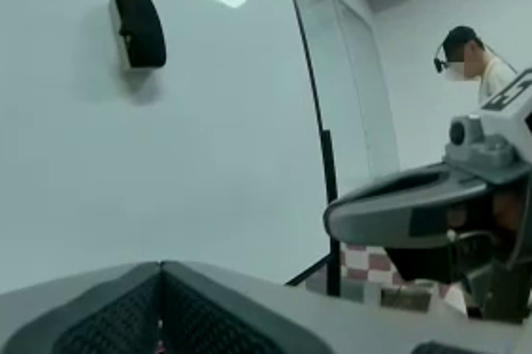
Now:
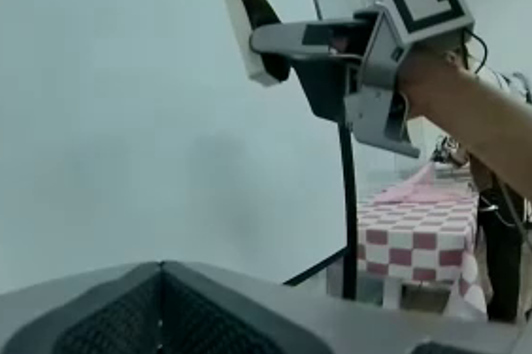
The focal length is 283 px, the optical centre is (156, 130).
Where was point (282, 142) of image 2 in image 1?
[265, 149]
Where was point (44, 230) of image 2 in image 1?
[30, 241]
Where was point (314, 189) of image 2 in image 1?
[296, 196]
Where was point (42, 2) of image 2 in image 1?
[30, 4]
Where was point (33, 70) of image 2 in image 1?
[19, 73]
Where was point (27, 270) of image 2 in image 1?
[12, 283]
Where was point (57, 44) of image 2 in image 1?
[44, 47]
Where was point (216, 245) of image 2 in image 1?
[203, 253]
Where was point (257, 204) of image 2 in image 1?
[242, 211]
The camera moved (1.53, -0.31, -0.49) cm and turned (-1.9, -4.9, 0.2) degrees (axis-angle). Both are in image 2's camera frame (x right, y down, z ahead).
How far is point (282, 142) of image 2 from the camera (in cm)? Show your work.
In image 1: (265, 149)
Lens distortion: too large to triangulate
Depth by eye ≈ 49.3 cm
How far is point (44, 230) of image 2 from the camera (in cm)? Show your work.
In image 1: (30, 241)
Lens distortion: too large to triangulate
Depth by eye ≈ 28.7 cm
